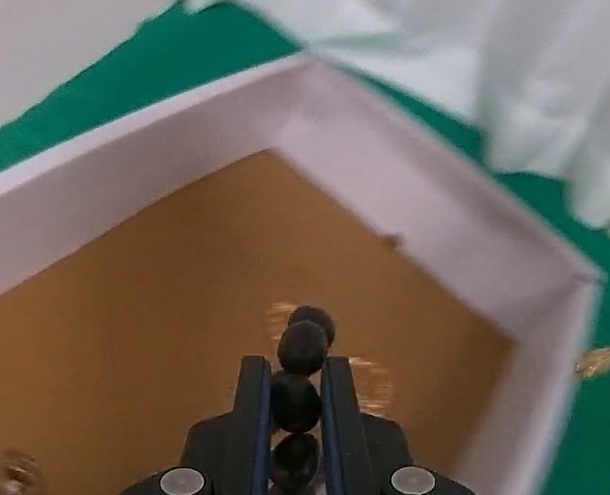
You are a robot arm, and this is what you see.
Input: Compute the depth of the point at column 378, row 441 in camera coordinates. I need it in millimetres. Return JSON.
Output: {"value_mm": 85}
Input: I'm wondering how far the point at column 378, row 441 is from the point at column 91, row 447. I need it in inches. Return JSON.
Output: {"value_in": 9.8}
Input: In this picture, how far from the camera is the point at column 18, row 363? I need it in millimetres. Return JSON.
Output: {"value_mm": 292}
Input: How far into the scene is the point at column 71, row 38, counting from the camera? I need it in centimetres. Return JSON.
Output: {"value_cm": 55.1}
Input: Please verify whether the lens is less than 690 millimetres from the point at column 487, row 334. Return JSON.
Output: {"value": true}
